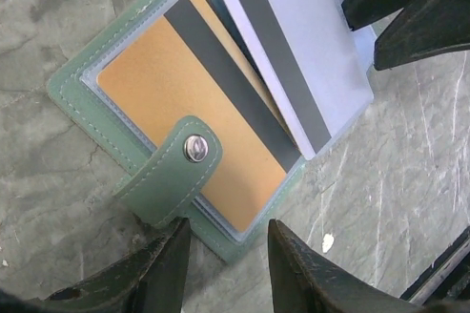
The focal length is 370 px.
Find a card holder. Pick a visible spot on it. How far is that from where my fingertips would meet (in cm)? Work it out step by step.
Where the fingertips would meet: at (233, 229), depth ≈ 14.9 cm
Card holder: at (169, 72), depth ≈ 13.7 cm
Forward = object depth - fingertip depth = 13.7 - 14.9 = -1.2 cm
Right of the fingertips ≈ -2.4 cm
Down from the fingertips ≈ -5.9 cm
Straight-line distance = √(forward² + right² + down²) = √((-1.2)² + (-2.4)² + (-5.9)²) = 6.5 cm
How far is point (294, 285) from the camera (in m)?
0.086
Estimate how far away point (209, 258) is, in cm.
16.2
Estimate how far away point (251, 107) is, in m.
0.156
